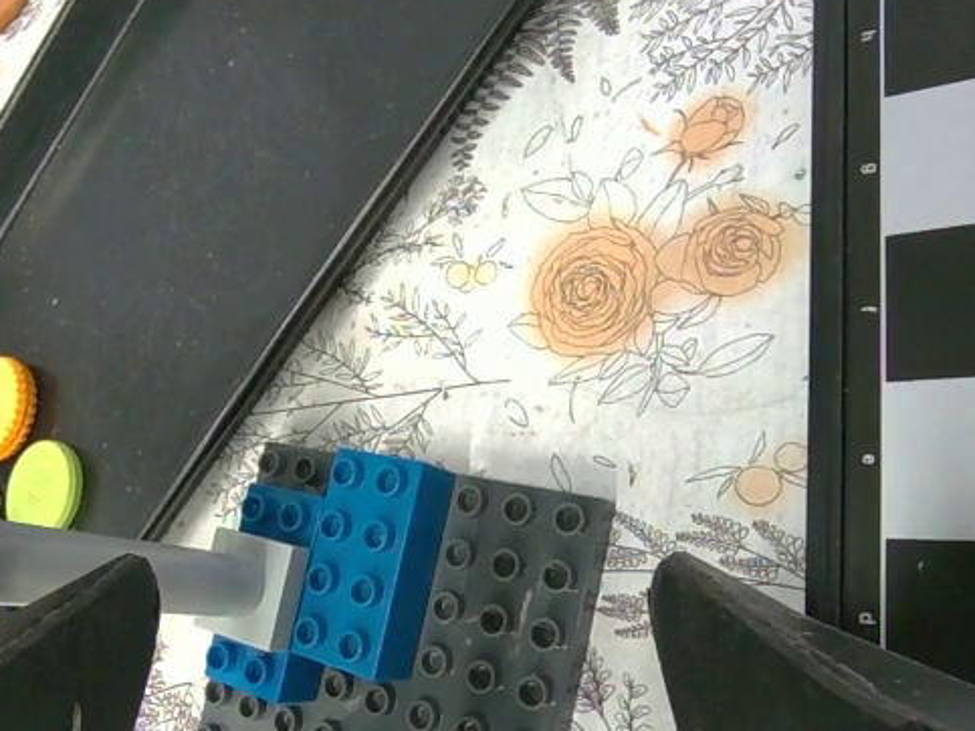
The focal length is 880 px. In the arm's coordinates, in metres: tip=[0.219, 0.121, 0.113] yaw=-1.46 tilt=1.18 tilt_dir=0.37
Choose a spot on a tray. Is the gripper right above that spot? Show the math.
Tray: at (188, 178)
Going straight down, the gripper lands at: (625, 607)
Offset right in the picture ≈ -0.179 m
Offset up in the picture ≈ 0.189 m
Picture right, in the arm's axes = (cos(yaw), sin(yaw)) = (cos(-1.46), sin(-1.46)) = (0.111, -0.994)
Picture up, in the arm's axes = (-sin(yaw), cos(yaw)) = (0.994, 0.111)
Move = offset right × picture right + offset up × picture up = -0.179 × (0.111, -0.994) + 0.189 × (0.994, 0.111) = (0.168, 0.199) m
New position = tip + move = (0.219, 0.121) + (0.168, 0.199) = (0.387, 0.320) m
Distance to move = √(0.168² + 0.199²) = 0.260 m
Lined up (within 0.02 m)? 0.260 ≥ 0.02, so no
